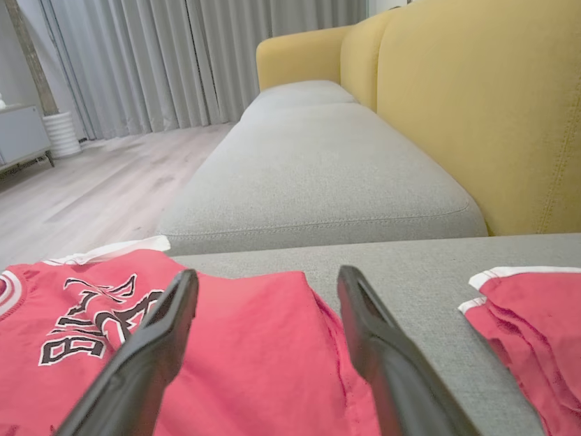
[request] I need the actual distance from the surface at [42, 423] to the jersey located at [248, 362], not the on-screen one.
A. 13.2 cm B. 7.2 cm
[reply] A. 13.2 cm
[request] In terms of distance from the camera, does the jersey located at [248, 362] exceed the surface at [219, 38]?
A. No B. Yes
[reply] A. No
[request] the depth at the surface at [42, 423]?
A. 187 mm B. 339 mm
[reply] A. 187 mm
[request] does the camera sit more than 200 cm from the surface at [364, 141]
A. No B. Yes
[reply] A. No
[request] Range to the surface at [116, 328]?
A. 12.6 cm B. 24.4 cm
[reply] B. 24.4 cm
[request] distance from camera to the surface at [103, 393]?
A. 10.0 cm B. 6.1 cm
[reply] B. 6.1 cm
